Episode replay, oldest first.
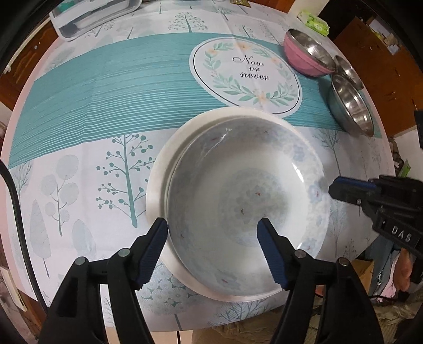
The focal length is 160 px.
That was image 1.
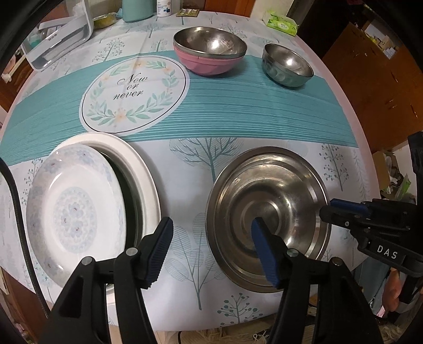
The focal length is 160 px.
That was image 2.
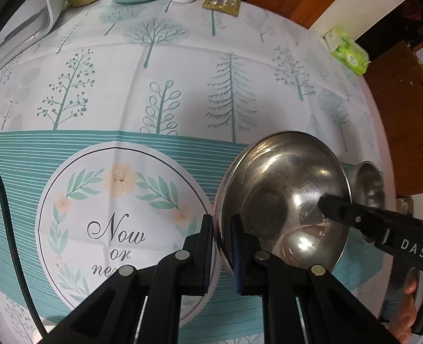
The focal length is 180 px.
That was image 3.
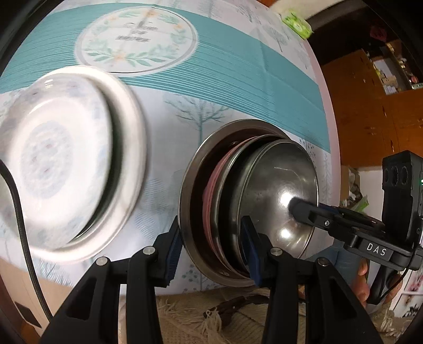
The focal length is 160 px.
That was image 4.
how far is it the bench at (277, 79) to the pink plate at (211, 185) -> Around 30.3 centimeters
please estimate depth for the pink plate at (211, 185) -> Around 10.6 centimeters
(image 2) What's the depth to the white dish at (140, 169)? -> Around 17.0 centimeters
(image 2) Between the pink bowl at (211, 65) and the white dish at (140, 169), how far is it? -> Around 18.0 centimeters
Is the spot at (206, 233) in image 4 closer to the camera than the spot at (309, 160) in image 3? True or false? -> True
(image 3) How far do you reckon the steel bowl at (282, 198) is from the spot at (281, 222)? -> Around 2.2 centimeters
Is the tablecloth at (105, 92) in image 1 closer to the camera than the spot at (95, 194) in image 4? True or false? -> False
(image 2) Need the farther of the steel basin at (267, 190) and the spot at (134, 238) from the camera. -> The steel basin at (267, 190)
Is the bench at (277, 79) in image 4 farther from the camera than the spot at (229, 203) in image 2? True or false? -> True
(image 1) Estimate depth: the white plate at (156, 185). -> Around 14.8 centimeters
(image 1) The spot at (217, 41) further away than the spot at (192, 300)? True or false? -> True
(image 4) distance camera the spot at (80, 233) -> Around 11.8 centimeters
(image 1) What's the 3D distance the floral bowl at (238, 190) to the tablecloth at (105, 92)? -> Around 22.6 centimeters
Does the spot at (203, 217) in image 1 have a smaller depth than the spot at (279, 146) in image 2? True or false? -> True
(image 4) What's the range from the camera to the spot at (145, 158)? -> Around 16.6 centimeters
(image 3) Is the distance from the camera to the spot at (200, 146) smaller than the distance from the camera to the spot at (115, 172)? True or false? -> False
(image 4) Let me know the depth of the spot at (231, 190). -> Around 10.1 centimeters
